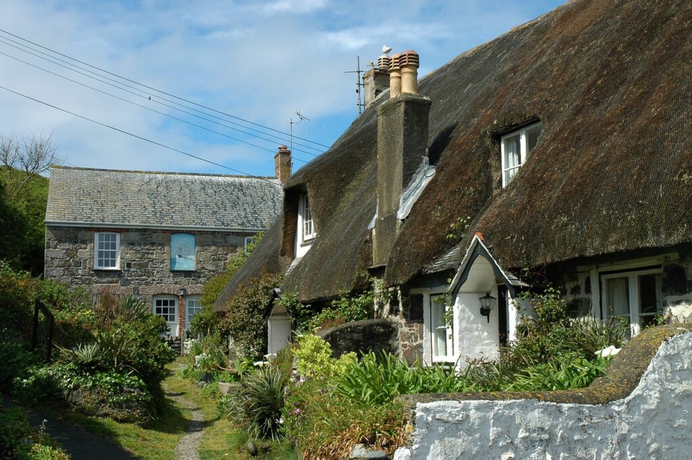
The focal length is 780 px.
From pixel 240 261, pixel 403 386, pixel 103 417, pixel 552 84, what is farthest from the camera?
pixel 240 261

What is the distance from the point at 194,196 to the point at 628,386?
28.5m

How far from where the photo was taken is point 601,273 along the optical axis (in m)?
8.77

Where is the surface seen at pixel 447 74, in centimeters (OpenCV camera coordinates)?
(236, -364, 1828)

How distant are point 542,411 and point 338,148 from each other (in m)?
12.5

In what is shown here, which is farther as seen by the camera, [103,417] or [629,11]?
[103,417]

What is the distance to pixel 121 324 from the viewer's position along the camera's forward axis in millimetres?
17406

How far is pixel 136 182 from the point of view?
33.5 metres

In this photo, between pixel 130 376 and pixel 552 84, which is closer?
pixel 552 84

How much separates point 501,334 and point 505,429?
445cm

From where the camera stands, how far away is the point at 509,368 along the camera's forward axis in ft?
28.4

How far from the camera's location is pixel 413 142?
13.2 meters

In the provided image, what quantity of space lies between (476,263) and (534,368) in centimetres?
212

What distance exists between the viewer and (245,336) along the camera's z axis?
63.7ft

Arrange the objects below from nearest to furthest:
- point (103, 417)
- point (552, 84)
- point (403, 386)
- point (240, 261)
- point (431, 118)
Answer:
point (403, 386)
point (552, 84)
point (103, 417)
point (431, 118)
point (240, 261)

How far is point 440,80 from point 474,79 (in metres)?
2.58

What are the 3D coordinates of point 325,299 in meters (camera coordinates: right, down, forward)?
(-0.39, 1.31, 14.66)

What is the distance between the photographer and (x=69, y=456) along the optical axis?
32.4ft

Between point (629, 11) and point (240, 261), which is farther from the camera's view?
point (240, 261)

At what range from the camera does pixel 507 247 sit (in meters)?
9.18

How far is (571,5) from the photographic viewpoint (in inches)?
561

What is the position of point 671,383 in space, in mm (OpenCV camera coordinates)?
(2807, 1323, 6742)

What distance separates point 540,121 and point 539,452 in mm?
5458
